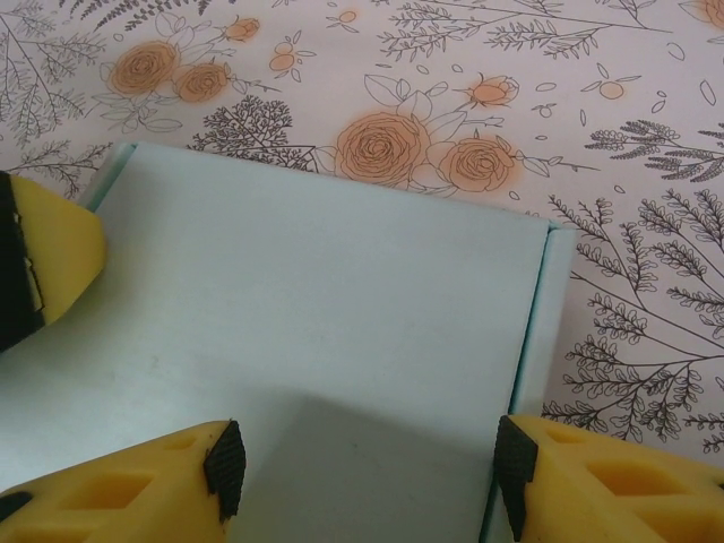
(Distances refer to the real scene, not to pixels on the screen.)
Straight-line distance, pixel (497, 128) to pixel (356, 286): 0.10 metres.
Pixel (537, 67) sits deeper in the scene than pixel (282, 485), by 0.08 metres.
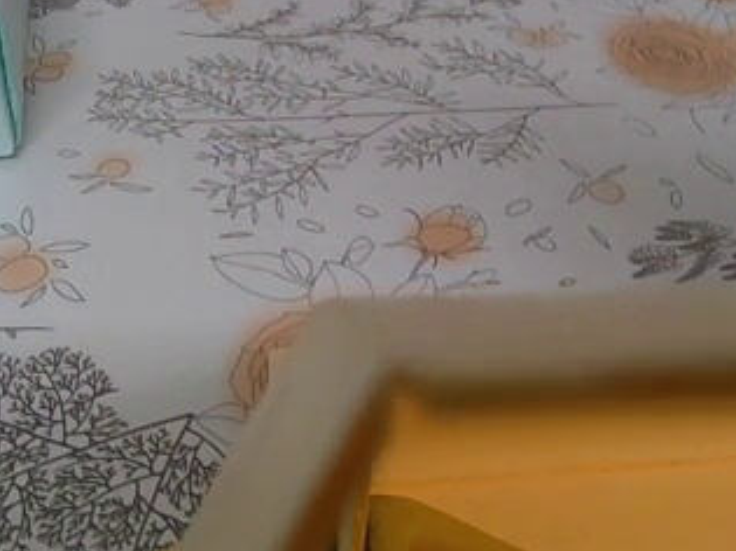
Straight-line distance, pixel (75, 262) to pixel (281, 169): 0.06 metres.
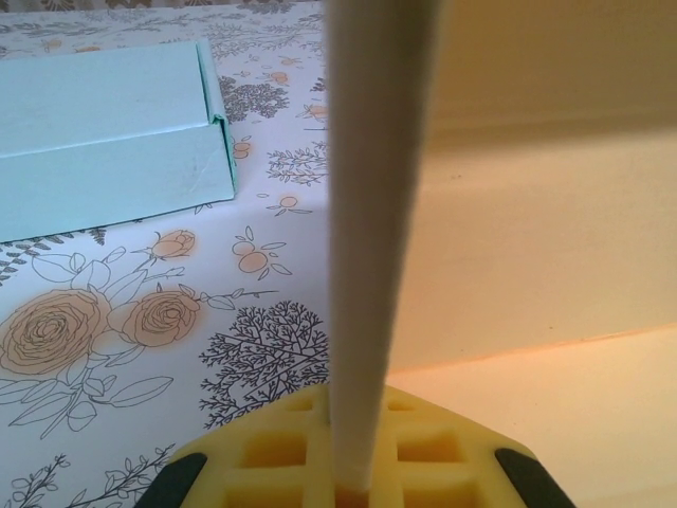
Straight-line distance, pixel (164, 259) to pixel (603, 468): 0.17 metres.
